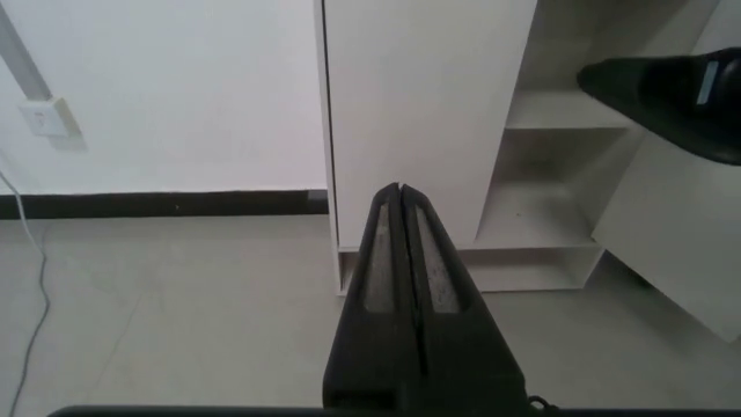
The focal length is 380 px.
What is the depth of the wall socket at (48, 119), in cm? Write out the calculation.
Actual span: about 7.9 cm
Endpoints: (46, 100), (51, 136)
Span in the image = sqrt((51 - 46)^2 + (136 - 100)^2) = 36 px
Depth = focal length * actual span / span in the image = 380 * 7.9 / 36 = 83.4 cm
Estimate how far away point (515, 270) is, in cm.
89.1
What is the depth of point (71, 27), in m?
0.723
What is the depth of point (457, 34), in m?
0.492
